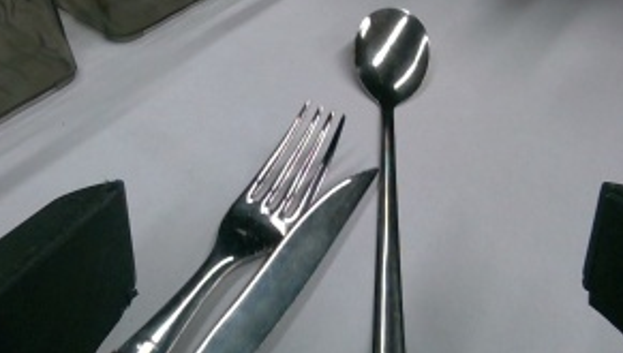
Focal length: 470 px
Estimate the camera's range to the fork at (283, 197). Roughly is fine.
approximately 170 mm

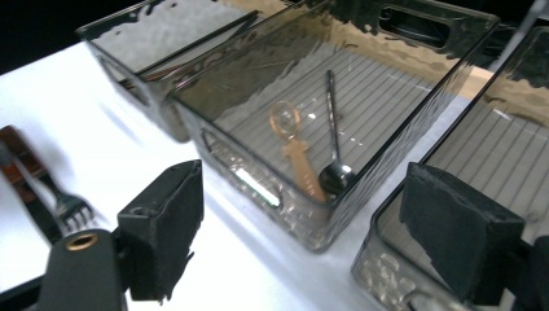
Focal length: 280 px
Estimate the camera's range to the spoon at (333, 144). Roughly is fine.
approximately 269 mm

